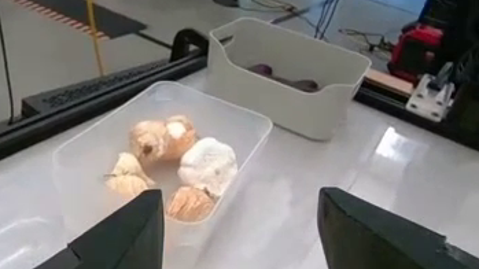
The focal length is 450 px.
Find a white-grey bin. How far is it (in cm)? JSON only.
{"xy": [305, 58], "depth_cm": 63.9}
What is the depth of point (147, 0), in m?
3.69
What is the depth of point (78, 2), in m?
3.40
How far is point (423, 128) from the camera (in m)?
0.64
